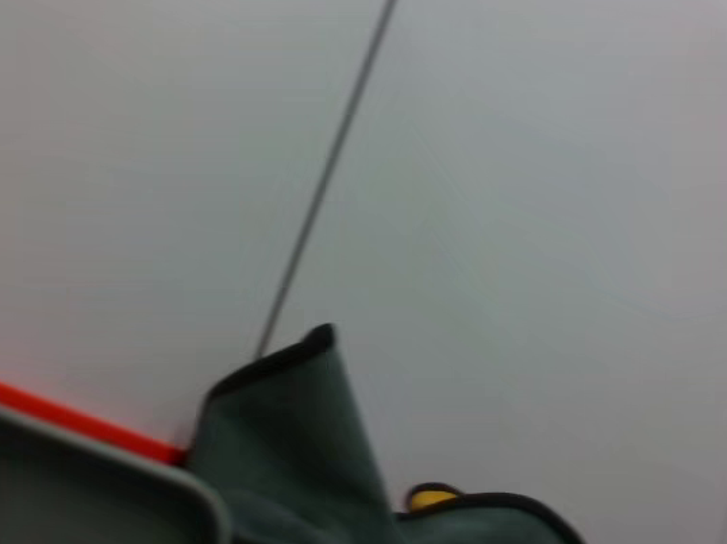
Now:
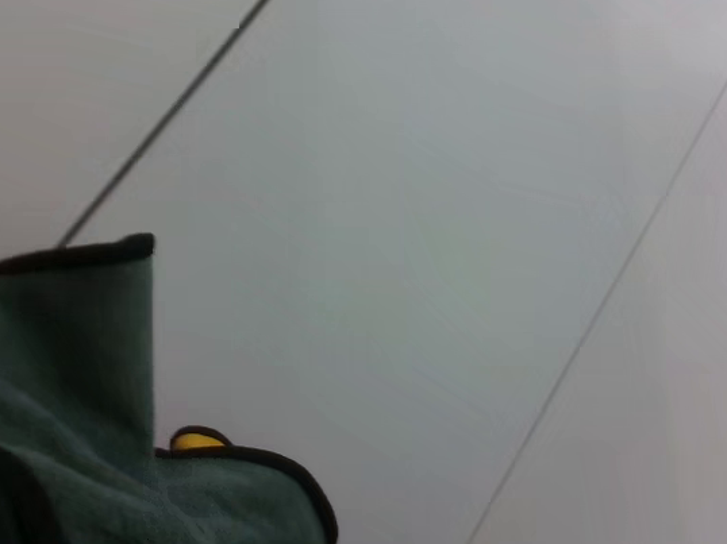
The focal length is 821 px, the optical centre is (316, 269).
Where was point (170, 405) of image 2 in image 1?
[397, 466]
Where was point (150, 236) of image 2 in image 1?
[329, 327]
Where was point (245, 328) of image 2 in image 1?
[439, 382]
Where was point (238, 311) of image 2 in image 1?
[428, 367]
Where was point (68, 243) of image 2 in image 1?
[263, 353]
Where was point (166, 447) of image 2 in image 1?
[404, 510]
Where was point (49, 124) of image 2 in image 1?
[221, 256]
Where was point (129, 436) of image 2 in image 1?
[367, 509]
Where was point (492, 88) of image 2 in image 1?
[607, 83]
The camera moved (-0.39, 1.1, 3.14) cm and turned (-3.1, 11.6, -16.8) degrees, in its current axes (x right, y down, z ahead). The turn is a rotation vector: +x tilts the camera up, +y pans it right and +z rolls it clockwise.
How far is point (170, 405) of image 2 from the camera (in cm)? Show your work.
In image 1: (397, 466)
Lens distortion: small
With the camera's turn undone = (397, 466) rotated by (3.1, -11.6, 16.8) degrees = (179, 412)
Disparity in x = 179 - 170 = 9 px, too small to triangulate
Depth by eye ≈ 44.1 cm
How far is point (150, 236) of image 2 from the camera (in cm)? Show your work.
In image 1: (329, 327)
Lens distortion: small
With the camera's turn undone = (329, 327) rotated by (3.1, -11.6, 16.8) degrees = (152, 260)
Disparity in y = 260 - 236 = 24 px
Pixels from centre = 260 - 269 = -9 px
Depth = (focal length × move down - pixels from centre × move ahead) / disparity = (821 × 1.1 - (-9) × 3.14) / 24 = (903.1 - (-28.26)) / 24 = 931.36 / 24 = 38.8 cm
